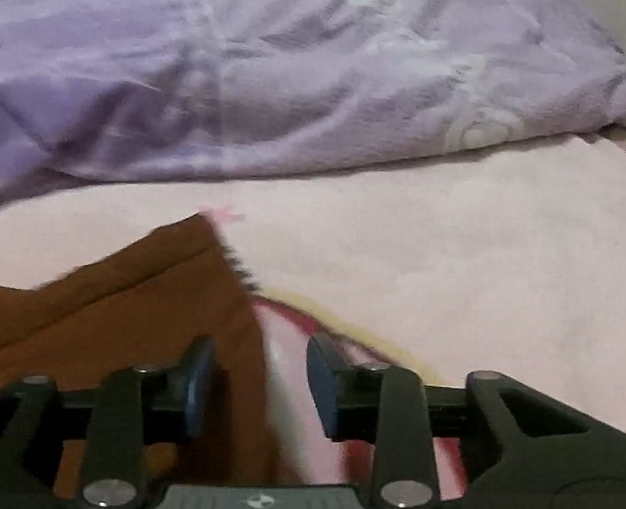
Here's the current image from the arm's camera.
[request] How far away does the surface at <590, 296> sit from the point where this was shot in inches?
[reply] 10.1 in
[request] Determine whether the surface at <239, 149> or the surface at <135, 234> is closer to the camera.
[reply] The surface at <135, 234>
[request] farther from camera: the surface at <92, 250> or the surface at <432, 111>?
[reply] The surface at <432, 111>
